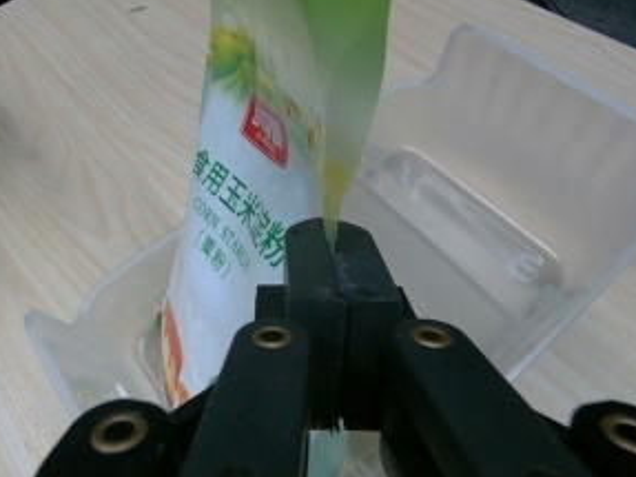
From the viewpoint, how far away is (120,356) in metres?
0.246

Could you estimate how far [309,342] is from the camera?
7.2cm

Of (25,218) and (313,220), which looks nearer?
(313,220)

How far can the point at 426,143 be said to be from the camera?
30.0cm

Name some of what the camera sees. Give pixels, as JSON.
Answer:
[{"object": "clear tub", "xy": [524, 231]}]

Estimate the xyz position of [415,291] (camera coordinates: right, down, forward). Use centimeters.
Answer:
(5.1, 2.8, 26.3)

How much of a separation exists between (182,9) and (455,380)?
0.415 m

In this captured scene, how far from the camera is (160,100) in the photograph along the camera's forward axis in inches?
13.53

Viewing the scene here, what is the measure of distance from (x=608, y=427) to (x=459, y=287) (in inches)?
8.15

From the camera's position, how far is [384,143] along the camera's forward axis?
0.301 metres

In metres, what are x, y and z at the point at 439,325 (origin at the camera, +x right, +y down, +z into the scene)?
(0.019, 0.014, 0.078)

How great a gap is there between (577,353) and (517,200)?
0.084m

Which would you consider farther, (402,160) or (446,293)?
(402,160)

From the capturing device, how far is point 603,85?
33.4cm

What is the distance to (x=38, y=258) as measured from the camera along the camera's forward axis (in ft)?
0.921

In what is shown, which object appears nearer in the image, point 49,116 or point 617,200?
point 617,200

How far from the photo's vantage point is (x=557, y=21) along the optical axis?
36.8 centimetres
